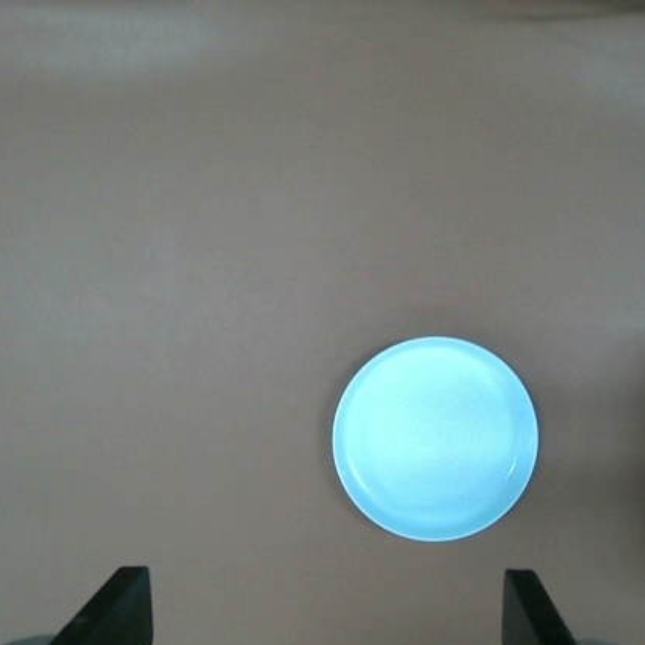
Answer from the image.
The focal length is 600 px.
**Question:** Teleop here, how wide is the light blue plate at pixel <437, 423> so I can set the jaws, in cm? Answer in JSON.
**Answer:** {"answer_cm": 18.6}

**Question:** What's the distance from my viewpoint to the light blue plate at pixel <437, 423>, in cm? Answer in JSON.
**Answer:** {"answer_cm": 55.6}

